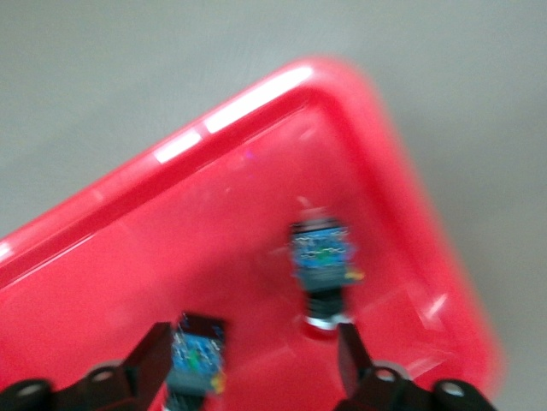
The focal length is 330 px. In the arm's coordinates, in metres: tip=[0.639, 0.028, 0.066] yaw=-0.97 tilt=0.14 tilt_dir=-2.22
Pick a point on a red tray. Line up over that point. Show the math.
Red tray: pixel (183, 230)
Going straight down, the gripper lands at: (256, 277)
Gap right in the image ≈ -0.048 m
Gap up in the image ≈ 0.036 m
Image right, in the arm's axes = (cos(yaw), sin(yaw)) = (cos(-0.97), sin(-0.97)) = (0.565, -0.825)
Image up, in the arm's axes = (-sin(yaw), cos(yaw)) = (0.825, 0.565)
Move = gap right × image right + gap up × image up = -0.048 × (0.565, -0.825) + 0.036 × (0.825, 0.565) = (0.003, 0.060) m
New position = tip + move = (0.639, 0.028) + (0.003, 0.060) = (0.642, 0.088) m
Distance to move = √(0.003² + 0.060²) = 0.060 m
Lined up already (within 0.02 m)? 0.060 ≥ 0.02, so no
